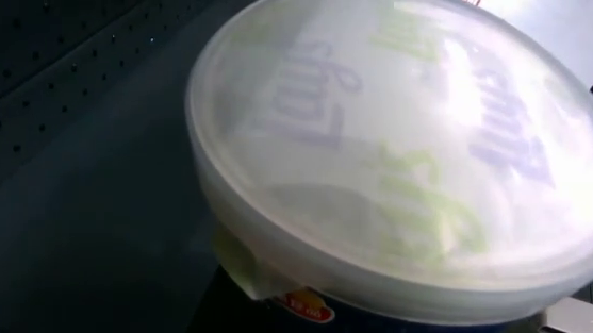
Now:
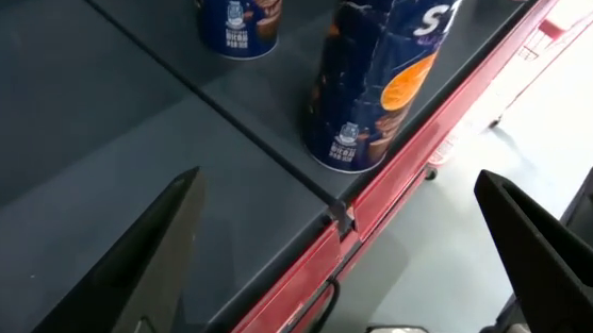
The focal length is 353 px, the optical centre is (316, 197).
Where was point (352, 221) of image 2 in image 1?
out of view
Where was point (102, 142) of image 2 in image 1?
out of view
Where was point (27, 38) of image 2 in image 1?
out of view
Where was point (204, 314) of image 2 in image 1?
out of view
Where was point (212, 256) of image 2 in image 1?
out of view
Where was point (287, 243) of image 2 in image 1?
out of view
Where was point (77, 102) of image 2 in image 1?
out of view
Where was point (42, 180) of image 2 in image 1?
out of view
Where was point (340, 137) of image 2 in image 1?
out of view
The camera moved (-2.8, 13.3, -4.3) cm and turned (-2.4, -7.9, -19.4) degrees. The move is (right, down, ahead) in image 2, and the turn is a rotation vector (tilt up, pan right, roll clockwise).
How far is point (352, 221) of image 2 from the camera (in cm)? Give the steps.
In image 1: out of view, so can't triangulate
Depth ~ 26.3 cm
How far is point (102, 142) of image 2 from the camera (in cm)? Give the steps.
In image 1: out of view, so can't triangulate
Depth ~ 23.3 cm
